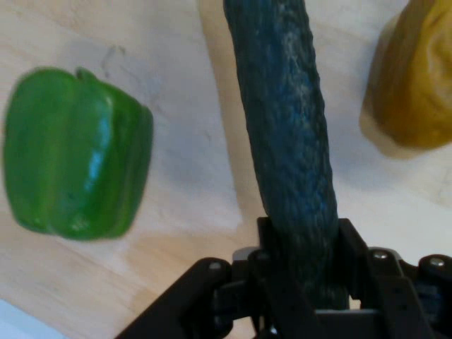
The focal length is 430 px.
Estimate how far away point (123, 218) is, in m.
0.24
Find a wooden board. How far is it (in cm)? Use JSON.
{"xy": [186, 141], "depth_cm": 27.5}
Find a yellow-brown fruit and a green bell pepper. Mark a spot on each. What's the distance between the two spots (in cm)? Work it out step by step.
Yellow-brown fruit: at (417, 78), depth: about 19.9 cm
Green bell pepper: at (74, 155), depth: about 21.1 cm
Gap across the image: about 16.6 cm
Depth gap = 21.1 - 19.9 = 1.2 cm
Total distance = sqrt(gap across the image^2 + depth gap^2) = sqrt(16.6^2 + 1.2^2) = 16.6 cm
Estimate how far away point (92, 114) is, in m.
0.21
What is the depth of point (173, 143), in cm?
27.5
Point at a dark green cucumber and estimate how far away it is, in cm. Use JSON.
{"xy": [286, 134], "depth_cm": 15.2}
